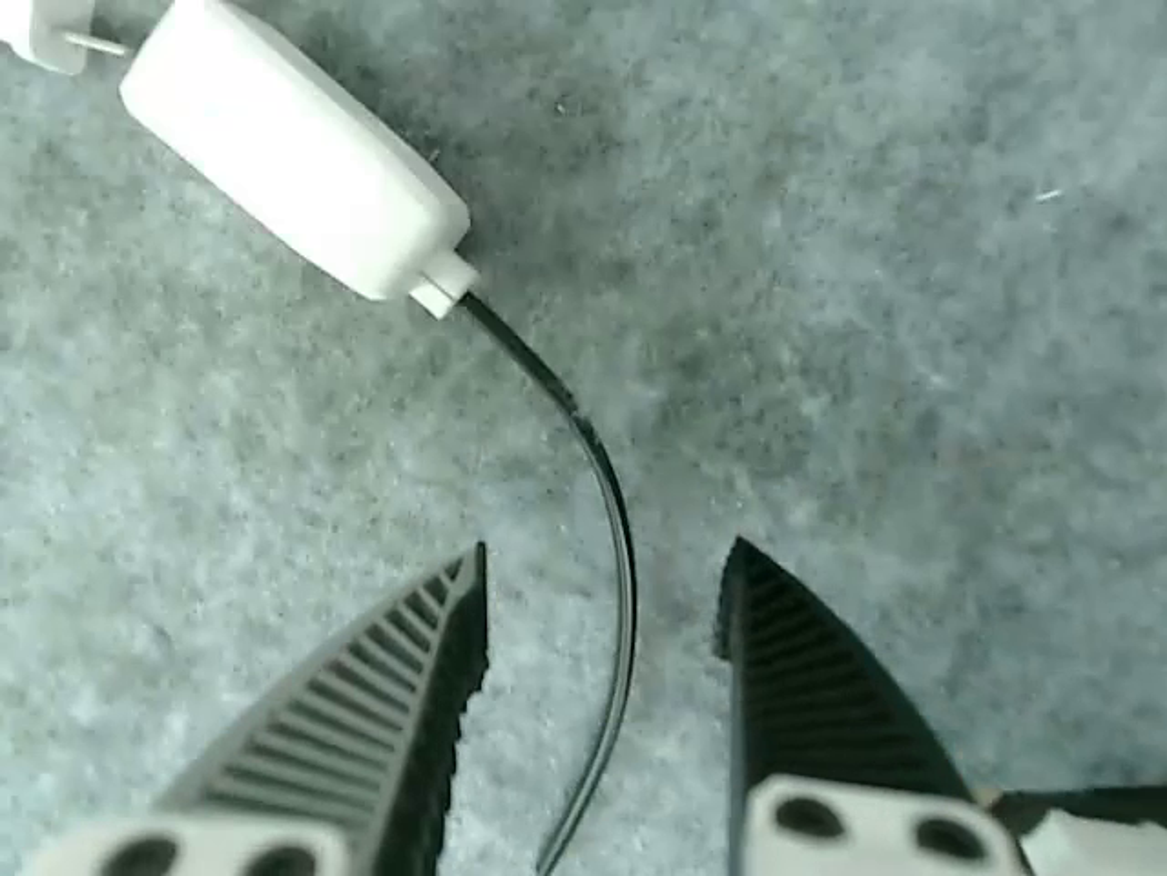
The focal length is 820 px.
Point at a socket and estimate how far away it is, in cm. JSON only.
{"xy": [292, 148], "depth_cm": 12.6}
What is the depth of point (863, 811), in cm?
7.5
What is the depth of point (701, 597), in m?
0.154
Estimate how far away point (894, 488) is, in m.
0.144
